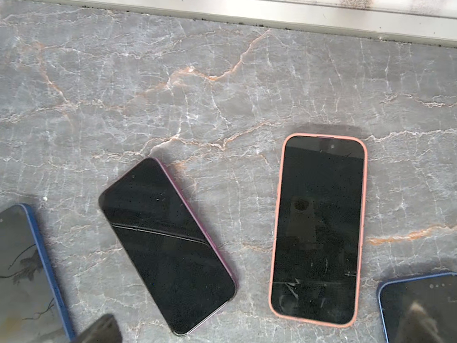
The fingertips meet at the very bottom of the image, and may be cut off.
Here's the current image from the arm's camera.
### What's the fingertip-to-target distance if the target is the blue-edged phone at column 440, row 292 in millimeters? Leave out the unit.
204

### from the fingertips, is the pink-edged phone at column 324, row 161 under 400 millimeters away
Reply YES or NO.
YES

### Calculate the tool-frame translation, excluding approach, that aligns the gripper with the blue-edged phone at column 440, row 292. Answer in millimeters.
right by 146 and down by 100

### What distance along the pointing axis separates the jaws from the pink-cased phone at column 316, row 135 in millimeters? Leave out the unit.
181

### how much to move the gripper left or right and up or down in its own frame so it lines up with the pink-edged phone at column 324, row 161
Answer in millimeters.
right by 60 and down by 23

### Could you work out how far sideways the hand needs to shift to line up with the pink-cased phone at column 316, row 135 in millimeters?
right by 53

